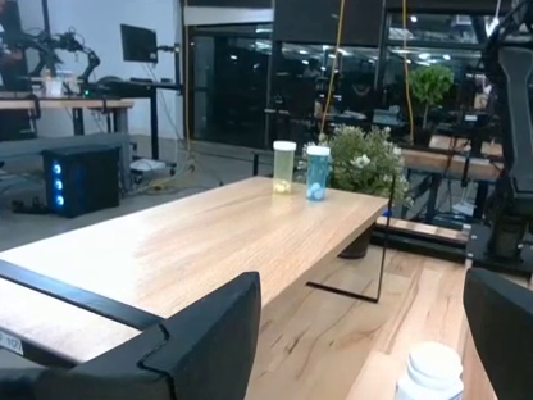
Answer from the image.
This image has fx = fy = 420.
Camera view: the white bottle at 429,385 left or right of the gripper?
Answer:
right
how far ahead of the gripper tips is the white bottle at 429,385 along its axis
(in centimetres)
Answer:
about 15.3cm
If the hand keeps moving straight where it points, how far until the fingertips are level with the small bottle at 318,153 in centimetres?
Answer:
about 37.9cm
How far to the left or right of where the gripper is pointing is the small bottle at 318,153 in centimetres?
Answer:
1.8cm to the left
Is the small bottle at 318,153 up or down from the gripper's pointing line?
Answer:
down
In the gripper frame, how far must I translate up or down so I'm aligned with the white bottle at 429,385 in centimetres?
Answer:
17.0cm down
